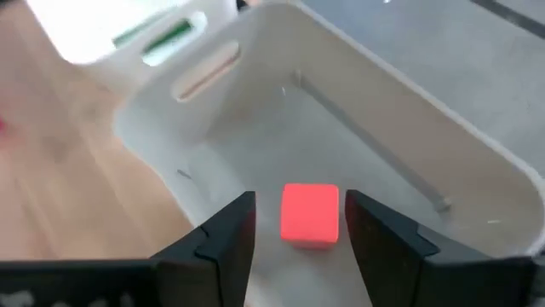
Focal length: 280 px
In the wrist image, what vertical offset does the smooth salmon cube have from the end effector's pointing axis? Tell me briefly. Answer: Approximately 1.0 in down.
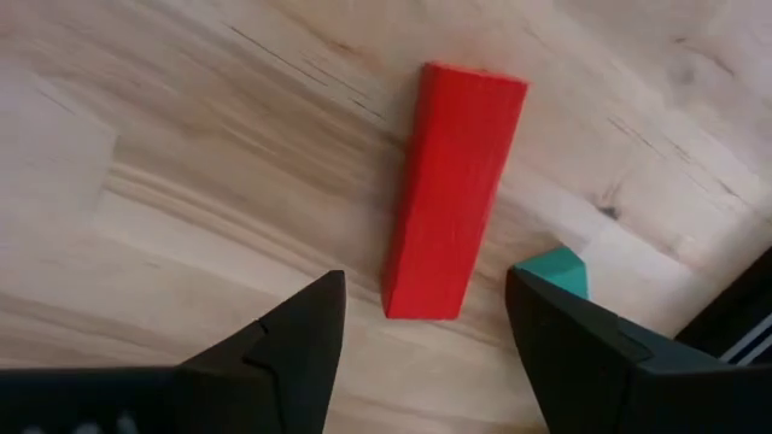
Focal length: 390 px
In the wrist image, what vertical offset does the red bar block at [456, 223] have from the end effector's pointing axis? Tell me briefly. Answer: Approximately 0.3 in up.
